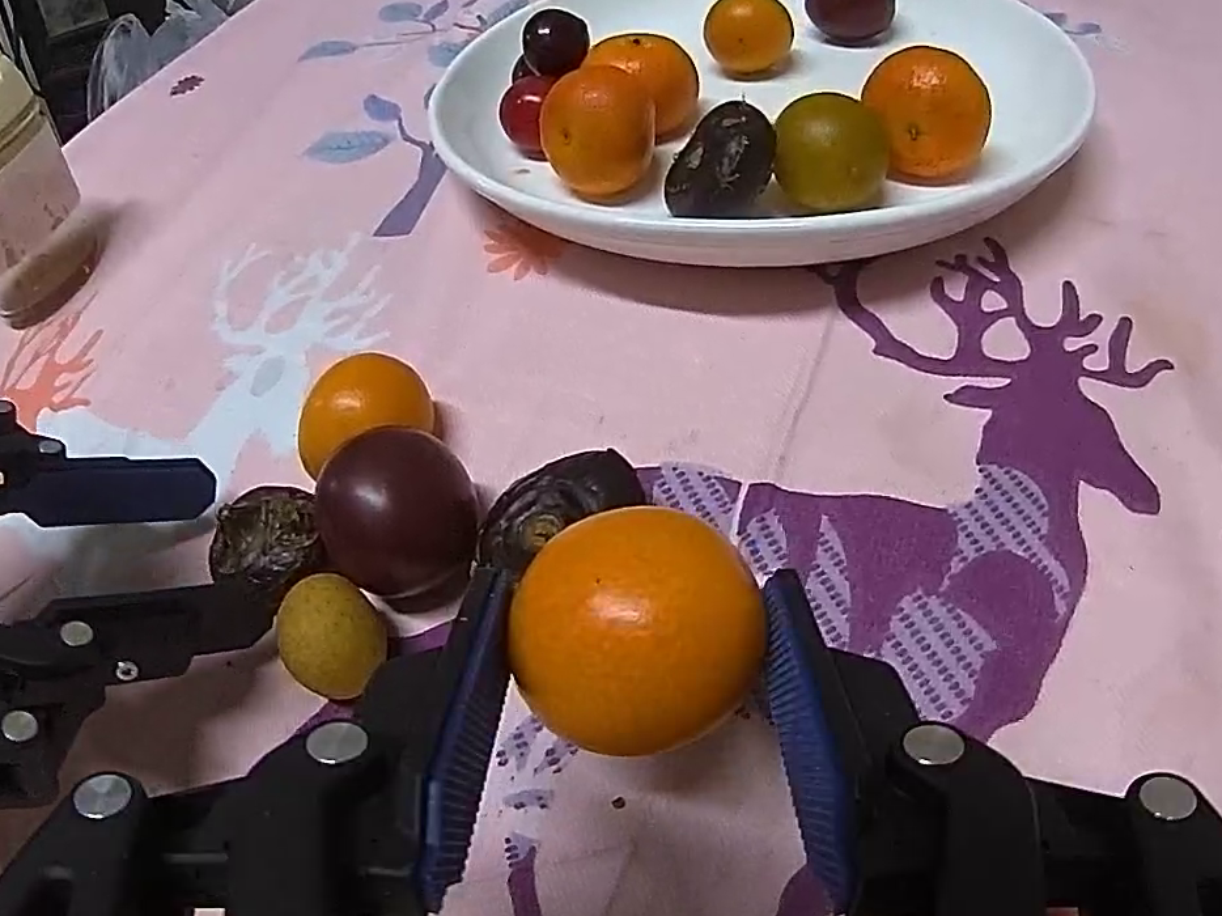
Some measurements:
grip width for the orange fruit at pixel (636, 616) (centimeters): 3.7
